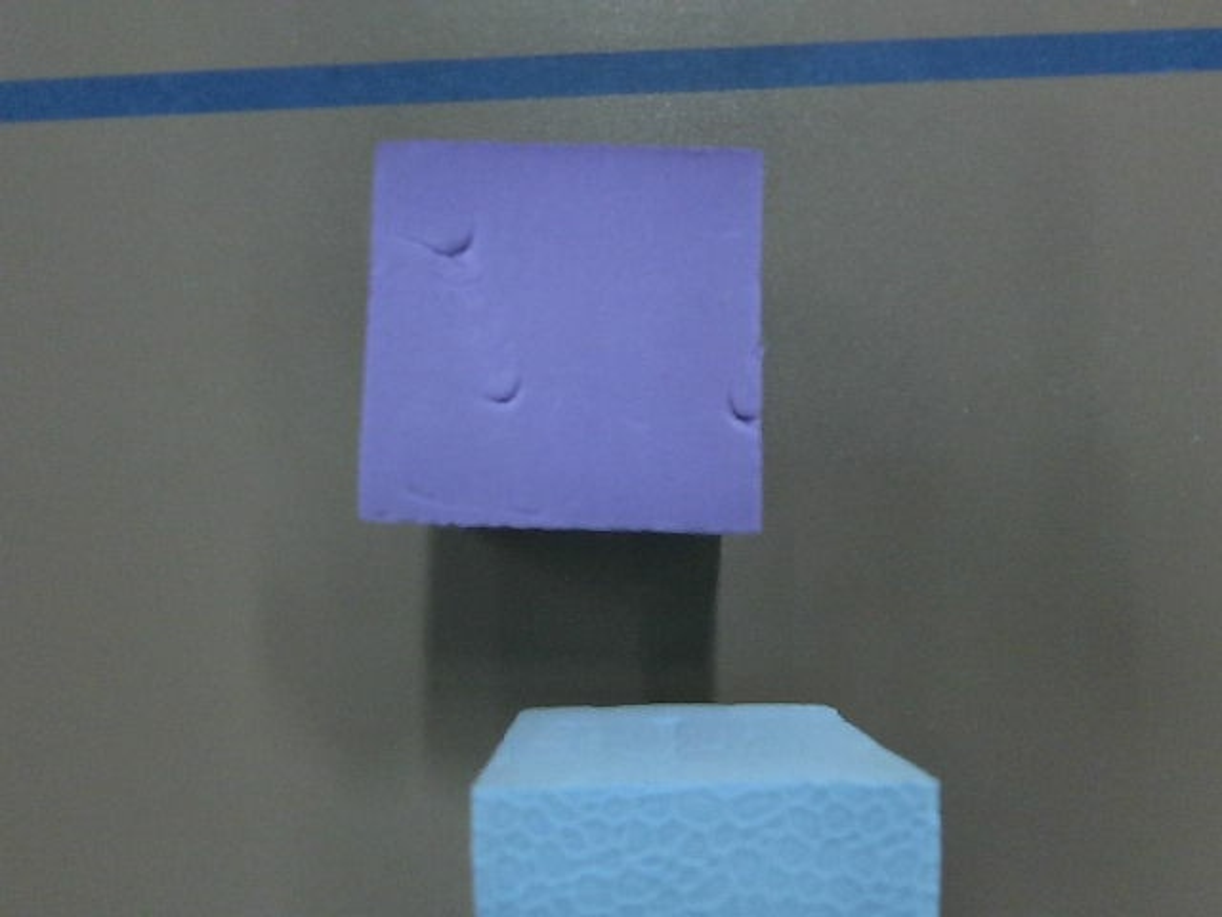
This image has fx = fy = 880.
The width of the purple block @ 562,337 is 6.1cm.
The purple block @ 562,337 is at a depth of 13.6cm.
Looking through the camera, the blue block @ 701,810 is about 10.8cm away.
